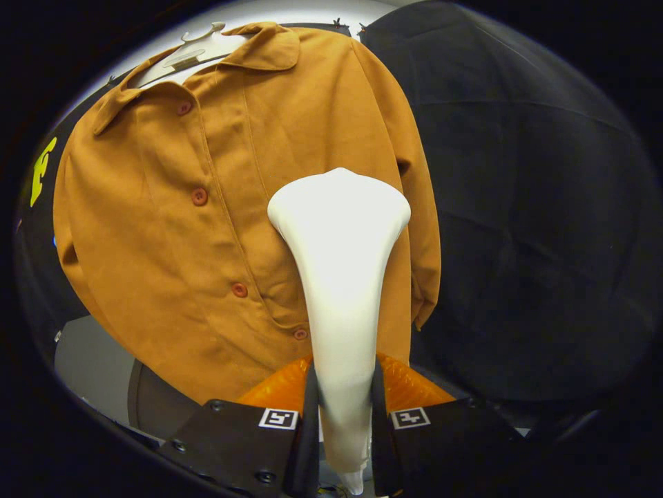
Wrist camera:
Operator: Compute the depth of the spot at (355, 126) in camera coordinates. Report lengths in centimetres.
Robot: 17.3 cm
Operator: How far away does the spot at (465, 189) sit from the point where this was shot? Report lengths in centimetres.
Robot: 50.5 cm
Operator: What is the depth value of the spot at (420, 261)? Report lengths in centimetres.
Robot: 27.6 cm
